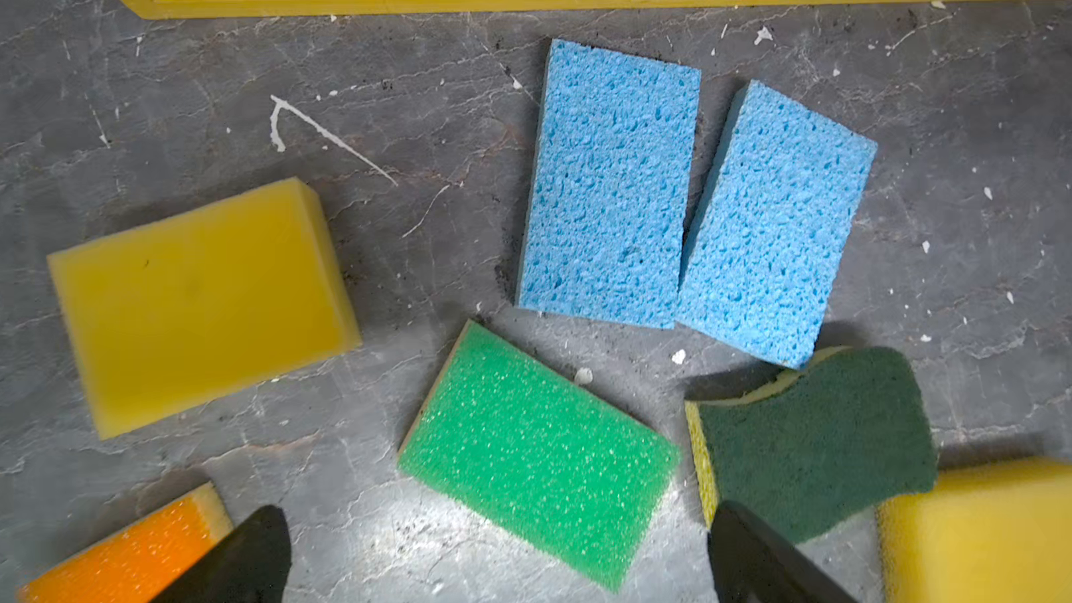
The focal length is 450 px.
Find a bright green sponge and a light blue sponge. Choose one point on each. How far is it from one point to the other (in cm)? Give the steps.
Bright green sponge: pixel (518, 443), depth ≈ 19.9 cm
Light blue sponge: pixel (619, 103), depth ≈ 21.6 cm
Difference in the image plane ≈ 15.6 cm
Depth difference = 21.6 - 19.9 = 1.7 cm
Total distance = √(difference in the image plane² + depth difference²) = √(15.6² + 1.7²) = 15.7 cm
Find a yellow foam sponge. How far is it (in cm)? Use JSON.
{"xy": [1004, 552], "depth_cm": 21.8}
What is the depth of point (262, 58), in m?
0.212
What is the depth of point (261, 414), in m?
0.206
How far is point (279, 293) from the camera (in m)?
0.181
